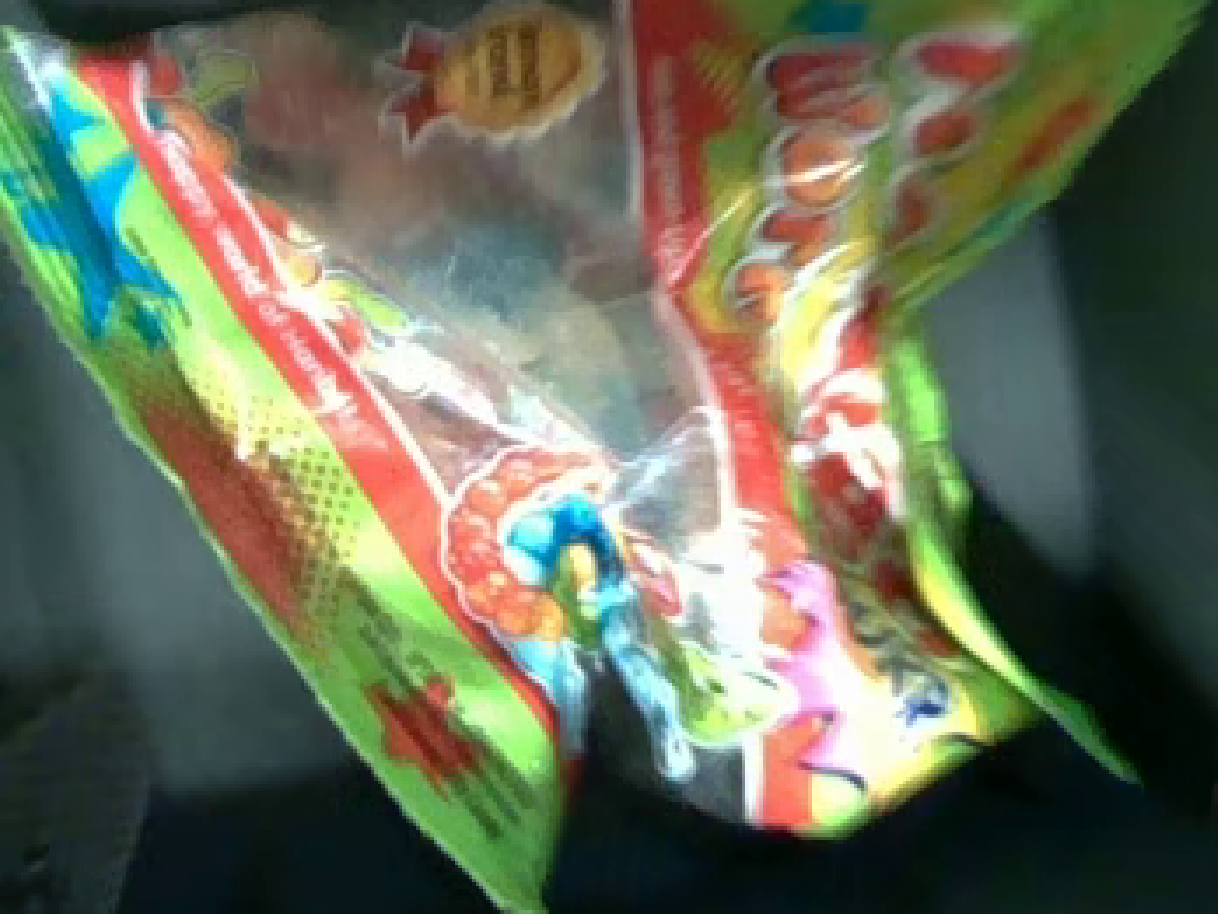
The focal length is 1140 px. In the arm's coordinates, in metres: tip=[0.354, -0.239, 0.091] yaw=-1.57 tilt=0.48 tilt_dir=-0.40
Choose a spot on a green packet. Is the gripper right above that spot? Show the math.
Green packet: at (593, 397)
Going straight down, the gripper lands at: (571, 556)
Error right in the picture ≈ 0.003 m
Error up in the picture ≈ 0.023 m
Picture right, in the arm's axes = (cos(yaw), sin(yaw)) = (cos(-1.57), sin(-1.57)) = (0.001, -1.000)
Picture up, in the arm's axes = (-sin(yaw), cos(yaw)) = (1.000, 0.001)
Move = error right × picture right + error up × picture up = 0.003 × (0.001, -1.000) + 0.023 × (1.000, 0.001) = (0.023, -0.003) m
Goal = tip + move = (0.354, -0.239) + (0.023, -0.003) = (0.377, -0.242) m
Length of the move = √(0.023² + (-0.003)²) = 0.023 m
Lined up (within 0.02 m)? 0.023 ≥ 0.02, so no
